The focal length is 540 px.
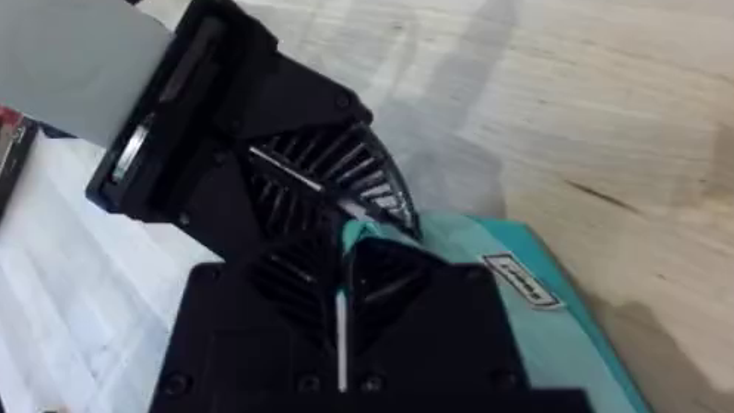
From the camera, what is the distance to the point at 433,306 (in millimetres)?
135

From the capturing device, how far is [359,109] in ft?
0.71

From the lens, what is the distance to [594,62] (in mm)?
276

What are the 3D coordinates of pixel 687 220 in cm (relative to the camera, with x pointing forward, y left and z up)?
(23.5, -13.5, -0.6)

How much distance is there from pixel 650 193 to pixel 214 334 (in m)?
0.20

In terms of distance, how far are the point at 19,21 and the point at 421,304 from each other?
6.46 inches

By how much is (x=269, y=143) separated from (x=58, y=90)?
8.1 cm

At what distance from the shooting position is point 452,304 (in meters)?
0.14

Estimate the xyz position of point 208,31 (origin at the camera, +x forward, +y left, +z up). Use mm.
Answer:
(211, 63, 70)

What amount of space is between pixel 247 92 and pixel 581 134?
0.16m

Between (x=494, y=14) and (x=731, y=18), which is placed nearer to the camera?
(x=731, y=18)

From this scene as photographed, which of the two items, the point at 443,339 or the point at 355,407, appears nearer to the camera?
the point at 355,407

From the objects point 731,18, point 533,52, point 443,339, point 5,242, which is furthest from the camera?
point 5,242

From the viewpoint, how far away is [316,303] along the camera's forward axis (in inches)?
5.74

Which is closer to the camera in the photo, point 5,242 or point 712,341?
point 712,341

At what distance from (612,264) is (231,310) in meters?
0.18

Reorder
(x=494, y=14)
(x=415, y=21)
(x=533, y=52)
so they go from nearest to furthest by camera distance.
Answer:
(x=533, y=52), (x=494, y=14), (x=415, y=21)

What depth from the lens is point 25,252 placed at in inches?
25.32

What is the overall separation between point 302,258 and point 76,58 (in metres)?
0.12

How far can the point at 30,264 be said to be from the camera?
2.051 ft

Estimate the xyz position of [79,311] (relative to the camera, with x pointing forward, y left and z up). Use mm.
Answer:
(528, 288, -106)

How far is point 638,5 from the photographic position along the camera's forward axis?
0.27 metres

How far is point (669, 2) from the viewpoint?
261 millimetres
